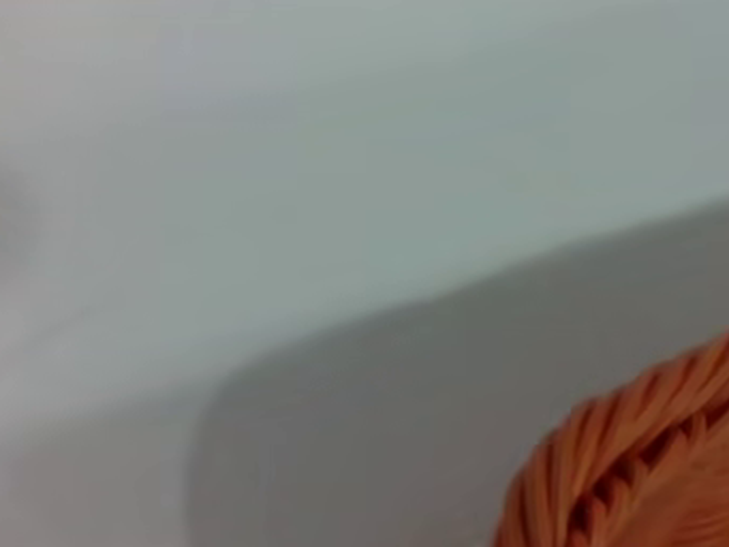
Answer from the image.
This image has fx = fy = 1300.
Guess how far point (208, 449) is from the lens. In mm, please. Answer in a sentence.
Its depth is about 271 millimeters.
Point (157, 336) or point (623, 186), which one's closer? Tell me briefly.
Point (157, 336), I think.
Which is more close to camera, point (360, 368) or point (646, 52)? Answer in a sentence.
Point (360, 368) is nearer.
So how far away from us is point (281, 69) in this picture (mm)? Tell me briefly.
314 millimeters from the camera.
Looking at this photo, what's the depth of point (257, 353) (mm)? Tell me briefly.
About 283 millimeters from the camera.
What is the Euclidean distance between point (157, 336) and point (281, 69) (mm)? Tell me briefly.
Roughly 76 millimeters in a straight line.
